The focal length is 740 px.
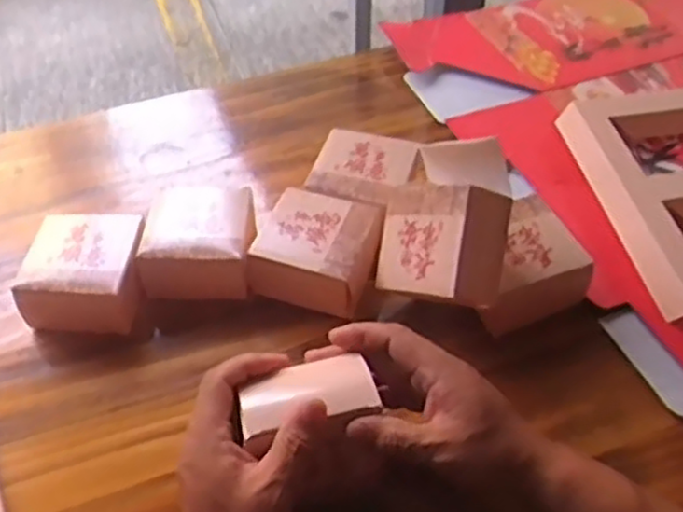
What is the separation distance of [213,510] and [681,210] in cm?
48.9

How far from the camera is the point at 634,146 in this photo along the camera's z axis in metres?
0.745

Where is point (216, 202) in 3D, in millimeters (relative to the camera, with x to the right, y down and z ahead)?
(-107, -45, 627)

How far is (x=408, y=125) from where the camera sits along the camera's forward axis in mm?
795

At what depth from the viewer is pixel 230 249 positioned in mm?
600

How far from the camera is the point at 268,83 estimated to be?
33.31 inches

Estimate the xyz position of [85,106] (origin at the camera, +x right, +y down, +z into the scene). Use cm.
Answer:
(-78.6, -45.8, 223.5)

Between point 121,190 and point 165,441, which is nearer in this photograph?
point 165,441

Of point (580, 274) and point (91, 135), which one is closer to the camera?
point (580, 274)

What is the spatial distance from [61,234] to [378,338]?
0.970 feet

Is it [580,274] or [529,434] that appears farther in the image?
[580,274]

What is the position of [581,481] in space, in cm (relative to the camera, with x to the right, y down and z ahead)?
(14.2, 13.4, 44.4)

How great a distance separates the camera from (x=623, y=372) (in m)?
0.586

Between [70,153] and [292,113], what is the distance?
0.237 meters

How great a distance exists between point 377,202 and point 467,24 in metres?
0.388

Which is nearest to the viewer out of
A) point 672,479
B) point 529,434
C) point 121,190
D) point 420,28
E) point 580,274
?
point 529,434

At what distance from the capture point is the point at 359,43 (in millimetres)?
1503

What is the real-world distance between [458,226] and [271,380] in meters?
0.175

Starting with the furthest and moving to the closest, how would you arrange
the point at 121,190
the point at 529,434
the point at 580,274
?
the point at 121,190, the point at 580,274, the point at 529,434

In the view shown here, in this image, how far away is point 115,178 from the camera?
739 millimetres

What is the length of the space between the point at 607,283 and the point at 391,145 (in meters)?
0.225

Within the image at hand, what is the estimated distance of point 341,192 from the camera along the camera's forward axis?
65.1cm

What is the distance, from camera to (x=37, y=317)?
23.29 inches
